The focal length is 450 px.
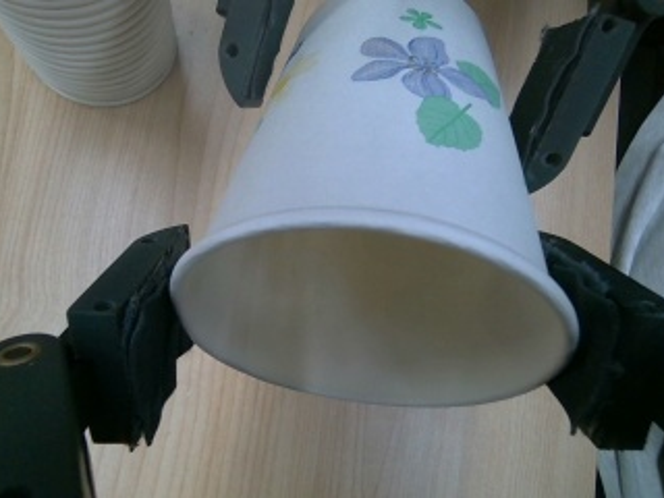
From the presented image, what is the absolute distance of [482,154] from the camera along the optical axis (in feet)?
0.231

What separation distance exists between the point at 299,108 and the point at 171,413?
17.7 centimetres

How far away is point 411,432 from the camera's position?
9.05 inches

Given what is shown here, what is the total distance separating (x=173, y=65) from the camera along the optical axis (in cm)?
22.7

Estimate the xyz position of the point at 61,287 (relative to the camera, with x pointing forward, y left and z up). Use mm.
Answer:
(201, 126, -18)

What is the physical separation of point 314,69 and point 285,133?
1.8cm

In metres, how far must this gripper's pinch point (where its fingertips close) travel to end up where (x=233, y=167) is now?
0.134

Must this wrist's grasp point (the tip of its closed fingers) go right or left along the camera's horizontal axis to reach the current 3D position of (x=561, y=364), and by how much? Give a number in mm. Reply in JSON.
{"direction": "right", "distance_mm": 38}

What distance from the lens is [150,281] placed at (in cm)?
7.6

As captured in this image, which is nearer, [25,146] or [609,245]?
[25,146]

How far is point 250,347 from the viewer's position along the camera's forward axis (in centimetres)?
9.2

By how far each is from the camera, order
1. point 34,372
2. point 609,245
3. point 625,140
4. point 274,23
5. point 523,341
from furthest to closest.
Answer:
point 625,140
point 609,245
point 274,23
point 523,341
point 34,372

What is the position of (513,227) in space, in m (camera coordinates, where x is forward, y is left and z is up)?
(0.065, -0.025, 0.003)

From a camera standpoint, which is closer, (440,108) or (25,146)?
(440,108)

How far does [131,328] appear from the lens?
0.069m

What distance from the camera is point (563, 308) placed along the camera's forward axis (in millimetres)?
69

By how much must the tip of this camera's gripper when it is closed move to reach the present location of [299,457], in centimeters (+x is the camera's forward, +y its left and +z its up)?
(10.1, 1.7, -9.3)

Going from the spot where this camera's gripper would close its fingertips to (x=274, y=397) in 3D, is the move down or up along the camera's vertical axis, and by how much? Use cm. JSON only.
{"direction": "down", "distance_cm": 6.4}

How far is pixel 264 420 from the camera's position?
0.702ft

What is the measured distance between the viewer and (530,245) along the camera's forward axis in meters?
0.067

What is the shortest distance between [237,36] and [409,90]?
0.165 feet

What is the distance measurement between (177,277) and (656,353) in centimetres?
7.5

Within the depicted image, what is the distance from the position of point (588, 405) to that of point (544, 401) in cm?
19.6

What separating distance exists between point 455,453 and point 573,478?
0.070 meters

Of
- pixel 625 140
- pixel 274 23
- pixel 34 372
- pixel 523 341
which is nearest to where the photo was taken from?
pixel 34 372

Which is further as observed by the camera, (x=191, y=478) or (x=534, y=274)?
(x=191, y=478)

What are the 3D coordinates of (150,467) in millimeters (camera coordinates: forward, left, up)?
(199, 83, -100)
